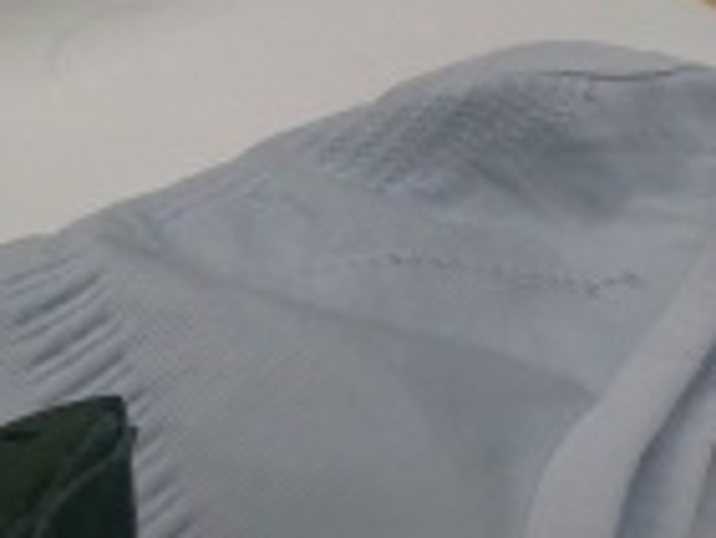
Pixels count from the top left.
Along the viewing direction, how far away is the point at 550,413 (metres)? Roughly 0.187 m from the viewpoint.
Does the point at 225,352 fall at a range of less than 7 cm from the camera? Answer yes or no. no
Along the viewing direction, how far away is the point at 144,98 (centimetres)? About 31.4 cm from the camera.
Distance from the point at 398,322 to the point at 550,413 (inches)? Roughly 1.4 in in a straight line.
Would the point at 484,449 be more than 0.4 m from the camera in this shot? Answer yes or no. no
